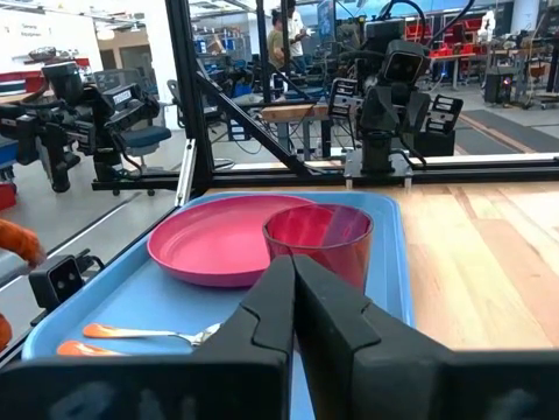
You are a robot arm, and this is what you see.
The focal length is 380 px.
Point (514,286) is more remote from the camera than point (359,321) by 332mm.
Point (512,337) lies at roughly 335mm from the camera.
The nearer to the camera, of point (503,194) and point (7,23), is point (503,194).
From the lens, point (87,275) is about 474mm away.
Point (447,209) sits 592mm from the camera.
Between point (503,194) and point (7,23), the distance is 5346mm.
The 3D distance between point (512,337) and point (87,275) comes to 472mm.
